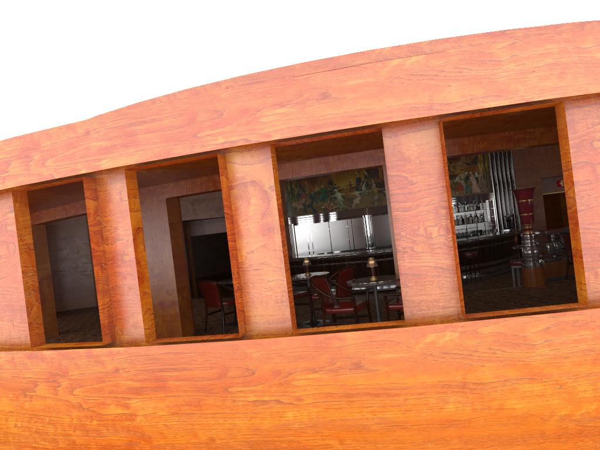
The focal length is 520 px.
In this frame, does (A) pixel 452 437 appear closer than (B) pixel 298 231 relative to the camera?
Yes

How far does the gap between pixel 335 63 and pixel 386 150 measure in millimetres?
3008

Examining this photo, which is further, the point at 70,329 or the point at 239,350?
the point at 70,329

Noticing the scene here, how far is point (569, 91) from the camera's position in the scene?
140 inches

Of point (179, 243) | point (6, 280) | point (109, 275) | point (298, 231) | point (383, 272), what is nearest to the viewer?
point (109, 275)

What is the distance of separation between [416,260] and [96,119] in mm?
2799

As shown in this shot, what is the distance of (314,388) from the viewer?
3.85 m

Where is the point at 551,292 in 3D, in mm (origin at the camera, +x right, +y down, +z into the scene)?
(3783, 902, 7829)

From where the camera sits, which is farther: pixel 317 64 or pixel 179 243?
pixel 179 243

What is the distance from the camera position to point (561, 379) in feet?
11.7

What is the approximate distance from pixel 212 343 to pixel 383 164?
10.9 ft

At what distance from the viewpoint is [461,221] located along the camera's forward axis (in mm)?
15754

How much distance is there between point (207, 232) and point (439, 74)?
13.0 meters

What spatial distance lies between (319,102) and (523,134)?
352 centimetres

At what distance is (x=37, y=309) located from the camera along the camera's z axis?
15.8 feet

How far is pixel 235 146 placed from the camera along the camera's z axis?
12.8 feet

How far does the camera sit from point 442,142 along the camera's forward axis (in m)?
3.80

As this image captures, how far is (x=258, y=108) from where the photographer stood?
3868 millimetres

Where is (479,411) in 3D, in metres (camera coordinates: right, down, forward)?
(1.26, 1.26, 3.65)

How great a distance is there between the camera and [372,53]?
21.1ft

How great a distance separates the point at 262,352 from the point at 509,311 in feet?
6.03

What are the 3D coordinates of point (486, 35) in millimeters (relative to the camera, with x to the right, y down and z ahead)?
(2262, -2385, 6299)

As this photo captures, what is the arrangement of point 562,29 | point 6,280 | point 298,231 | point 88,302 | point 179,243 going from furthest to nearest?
point 298,231 → point 88,302 → point 179,243 → point 562,29 → point 6,280
